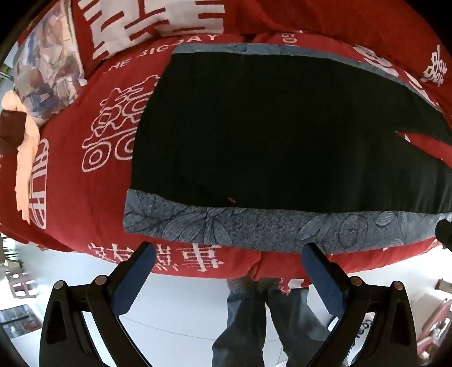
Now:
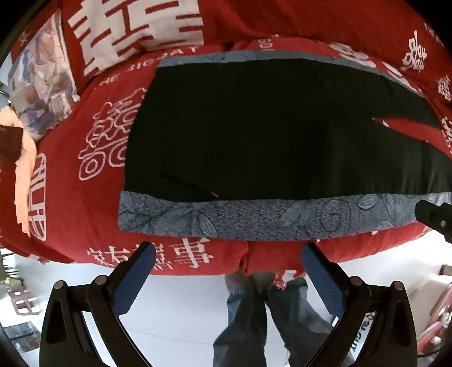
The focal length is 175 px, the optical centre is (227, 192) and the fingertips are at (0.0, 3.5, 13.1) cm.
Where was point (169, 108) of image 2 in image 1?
[185, 99]
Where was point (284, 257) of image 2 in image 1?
[295, 267]
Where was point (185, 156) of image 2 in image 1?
[200, 155]
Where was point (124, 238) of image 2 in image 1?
[128, 239]
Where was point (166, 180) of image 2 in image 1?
[177, 181]
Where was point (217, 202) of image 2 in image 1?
[234, 209]
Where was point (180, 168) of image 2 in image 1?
[195, 168]
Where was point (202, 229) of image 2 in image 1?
[216, 237]
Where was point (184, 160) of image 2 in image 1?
[199, 160]
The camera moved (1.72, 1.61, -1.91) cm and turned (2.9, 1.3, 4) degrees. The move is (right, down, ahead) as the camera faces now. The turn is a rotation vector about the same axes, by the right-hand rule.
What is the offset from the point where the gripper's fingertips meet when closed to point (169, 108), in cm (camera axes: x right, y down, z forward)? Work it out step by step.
Match in image 1: (185, 99)
Lens distortion: too large to triangulate
Depth by eye ≈ 24.0 cm
Right of the camera ≈ -9.0 cm
Down from the camera ≈ -13.1 cm
From the fingertips = (right, down, depth) - fingertips = (-9.0, -13.1, 24.0) - (0.0, 3.5, 13.1) = (-9.0, -16.6, 10.9) cm
Between the fingers? no
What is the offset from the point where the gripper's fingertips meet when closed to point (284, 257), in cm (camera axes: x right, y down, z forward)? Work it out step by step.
Match in image 1: (295, 267)
Lens distortion: too large to triangulate
Depth by eye ≈ 24.0 cm
Right of the camera ≈ 8.5 cm
Down from the camera ≈ 9.9 cm
From the fingertips = (right, down, depth) - fingertips = (8.5, 9.9, 24.0) - (0.0, 3.5, 13.1) = (8.5, 6.4, 10.9) cm
Between the fingers? no
